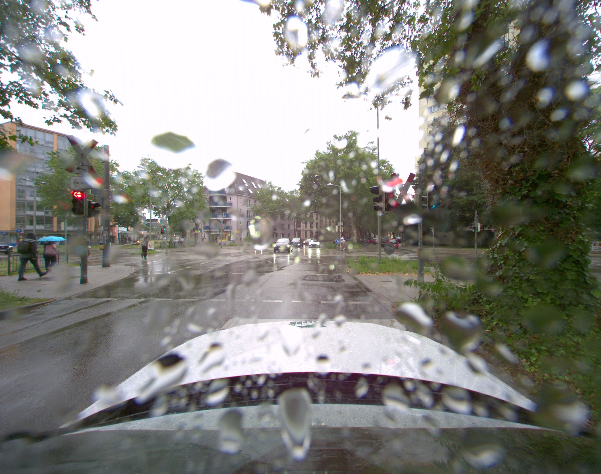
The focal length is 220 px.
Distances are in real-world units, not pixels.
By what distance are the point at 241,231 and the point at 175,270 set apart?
4497cm

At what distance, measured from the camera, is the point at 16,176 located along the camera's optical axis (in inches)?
1637

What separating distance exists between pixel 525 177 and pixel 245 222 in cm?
4994

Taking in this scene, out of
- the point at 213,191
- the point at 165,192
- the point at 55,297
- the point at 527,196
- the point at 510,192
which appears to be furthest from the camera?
the point at 213,191

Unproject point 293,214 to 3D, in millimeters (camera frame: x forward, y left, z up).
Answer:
(64053, 3277, 5995)

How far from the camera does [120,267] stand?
40.4 feet

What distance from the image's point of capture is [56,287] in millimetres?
7283

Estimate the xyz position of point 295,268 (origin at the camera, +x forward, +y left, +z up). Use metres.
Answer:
(10.64, 0.46, -1.55)

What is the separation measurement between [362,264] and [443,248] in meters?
3.80

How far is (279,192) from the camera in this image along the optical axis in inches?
2197

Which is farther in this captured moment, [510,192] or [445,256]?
[510,192]

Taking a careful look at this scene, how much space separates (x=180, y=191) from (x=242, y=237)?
16.9 metres

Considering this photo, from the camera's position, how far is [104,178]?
8.01 metres

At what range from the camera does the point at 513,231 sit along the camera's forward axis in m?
35.8

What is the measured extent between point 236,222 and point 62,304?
49.5m

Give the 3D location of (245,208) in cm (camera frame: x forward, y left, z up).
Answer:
(5589, 1469, 673)

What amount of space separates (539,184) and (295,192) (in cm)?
4894

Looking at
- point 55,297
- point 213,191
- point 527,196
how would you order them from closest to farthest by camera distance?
point 55,297 < point 527,196 < point 213,191

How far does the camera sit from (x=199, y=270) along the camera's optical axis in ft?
33.3

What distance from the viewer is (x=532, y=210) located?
24.2 meters

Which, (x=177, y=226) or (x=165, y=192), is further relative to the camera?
(x=177, y=226)

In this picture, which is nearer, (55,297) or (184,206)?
(55,297)

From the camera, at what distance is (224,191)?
5289 cm
